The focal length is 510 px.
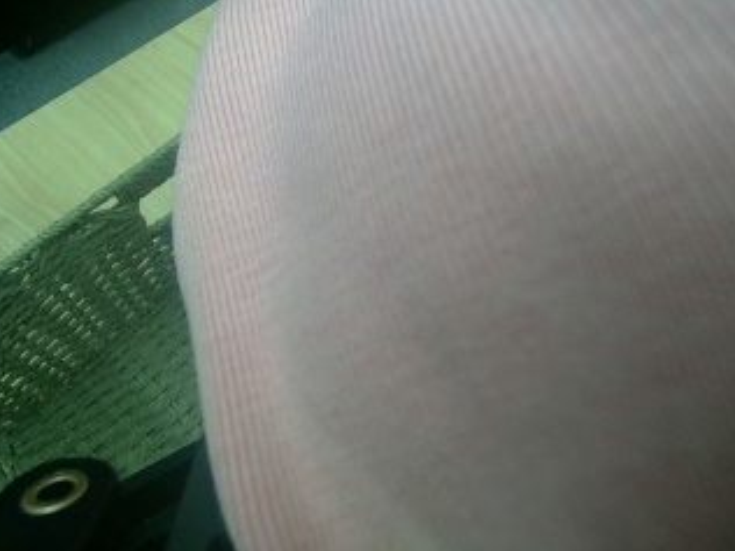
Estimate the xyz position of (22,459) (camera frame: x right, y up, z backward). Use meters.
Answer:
(-0.209, -0.112, -0.308)

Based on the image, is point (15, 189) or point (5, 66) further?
point (5, 66)

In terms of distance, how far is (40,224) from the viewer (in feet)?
1.337

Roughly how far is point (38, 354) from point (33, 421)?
0.056 metres

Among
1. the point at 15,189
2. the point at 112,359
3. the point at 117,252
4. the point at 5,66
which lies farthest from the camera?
the point at 5,66

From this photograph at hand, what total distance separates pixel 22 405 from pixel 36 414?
15mm

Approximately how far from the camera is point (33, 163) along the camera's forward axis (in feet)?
1.430

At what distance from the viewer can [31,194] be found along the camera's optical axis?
1.382 ft

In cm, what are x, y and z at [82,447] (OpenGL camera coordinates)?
(-17.5, -10.6, -31.3)

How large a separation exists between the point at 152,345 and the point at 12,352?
0.267 feet

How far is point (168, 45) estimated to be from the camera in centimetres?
50.6

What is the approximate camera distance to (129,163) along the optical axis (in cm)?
43.3

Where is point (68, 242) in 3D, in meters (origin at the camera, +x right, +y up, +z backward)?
(-0.155, 0.017, -0.265)

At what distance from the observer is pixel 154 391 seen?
1.076 feet

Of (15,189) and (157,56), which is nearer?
(15,189)

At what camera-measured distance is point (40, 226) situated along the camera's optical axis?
0.407m

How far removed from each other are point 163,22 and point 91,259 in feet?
4.348

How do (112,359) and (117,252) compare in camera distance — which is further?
(112,359)

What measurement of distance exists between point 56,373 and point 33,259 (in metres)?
0.099

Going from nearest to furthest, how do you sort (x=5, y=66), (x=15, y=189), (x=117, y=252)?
(x=117, y=252) < (x=15, y=189) < (x=5, y=66)

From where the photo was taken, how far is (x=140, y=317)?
354 millimetres

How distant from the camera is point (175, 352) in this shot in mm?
341
